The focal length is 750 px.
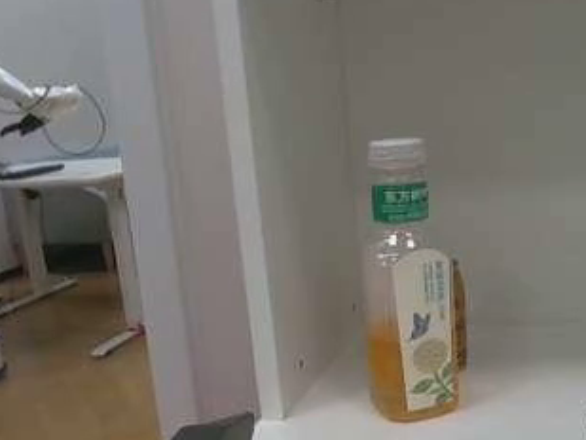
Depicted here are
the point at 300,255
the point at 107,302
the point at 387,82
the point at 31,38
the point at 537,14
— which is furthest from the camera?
the point at 31,38

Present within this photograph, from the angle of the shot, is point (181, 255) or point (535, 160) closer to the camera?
point (535, 160)

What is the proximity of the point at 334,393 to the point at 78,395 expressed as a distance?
231.7 centimetres

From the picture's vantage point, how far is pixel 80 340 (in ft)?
11.116

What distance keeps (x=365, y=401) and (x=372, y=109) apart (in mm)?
298

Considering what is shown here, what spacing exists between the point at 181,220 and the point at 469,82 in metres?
0.349

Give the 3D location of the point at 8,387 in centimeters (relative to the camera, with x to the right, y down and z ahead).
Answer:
(-105.7, 63.3, 290.4)

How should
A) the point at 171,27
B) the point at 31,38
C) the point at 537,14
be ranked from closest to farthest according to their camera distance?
the point at 537,14 < the point at 171,27 < the point at 31,38

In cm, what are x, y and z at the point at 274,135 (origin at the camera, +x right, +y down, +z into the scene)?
(-1.3, -6.3, 56.8)

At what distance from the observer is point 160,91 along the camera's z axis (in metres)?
0.822

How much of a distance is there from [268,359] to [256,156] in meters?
0.150

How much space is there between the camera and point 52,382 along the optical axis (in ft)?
9.571

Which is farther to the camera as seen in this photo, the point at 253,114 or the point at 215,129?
the point at 215,129

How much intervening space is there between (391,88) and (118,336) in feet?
9.029

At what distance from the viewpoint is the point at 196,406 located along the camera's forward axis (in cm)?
87.3

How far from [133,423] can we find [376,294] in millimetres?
2088

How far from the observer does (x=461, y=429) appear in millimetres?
517

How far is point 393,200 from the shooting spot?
1.711 feet

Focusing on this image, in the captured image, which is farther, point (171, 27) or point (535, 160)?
point (171, 27)

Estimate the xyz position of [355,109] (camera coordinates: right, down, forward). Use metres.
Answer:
(0.063, -0.109, 0.744)

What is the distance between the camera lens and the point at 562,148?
2.239 feet

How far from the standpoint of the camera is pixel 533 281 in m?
0.714

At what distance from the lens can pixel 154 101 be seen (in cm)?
82.0
